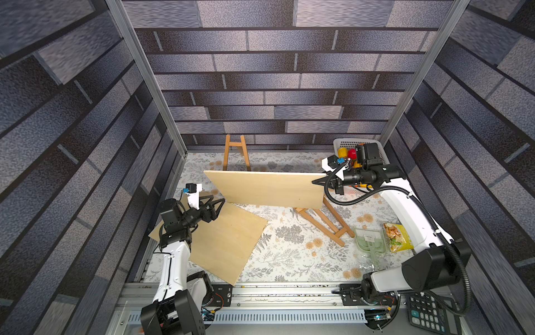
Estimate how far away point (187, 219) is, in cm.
68.2
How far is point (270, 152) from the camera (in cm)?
123.9
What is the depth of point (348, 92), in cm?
98.9
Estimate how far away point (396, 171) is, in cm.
55.0
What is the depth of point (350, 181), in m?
0.65
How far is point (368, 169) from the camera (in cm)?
58.2
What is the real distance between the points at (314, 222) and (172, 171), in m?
0.83
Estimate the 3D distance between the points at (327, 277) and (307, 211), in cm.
29.2
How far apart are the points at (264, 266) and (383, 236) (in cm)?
53.2
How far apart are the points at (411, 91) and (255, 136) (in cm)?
81.3
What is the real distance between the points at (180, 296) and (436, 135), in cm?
103.1
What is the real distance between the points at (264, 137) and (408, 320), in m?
1.02
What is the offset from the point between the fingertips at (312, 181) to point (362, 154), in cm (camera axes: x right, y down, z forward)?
13.9, -9.0, -8.4
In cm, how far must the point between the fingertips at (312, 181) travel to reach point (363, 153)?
19.0
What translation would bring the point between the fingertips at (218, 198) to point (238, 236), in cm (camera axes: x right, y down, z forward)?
6.4, 18.4, 9.3
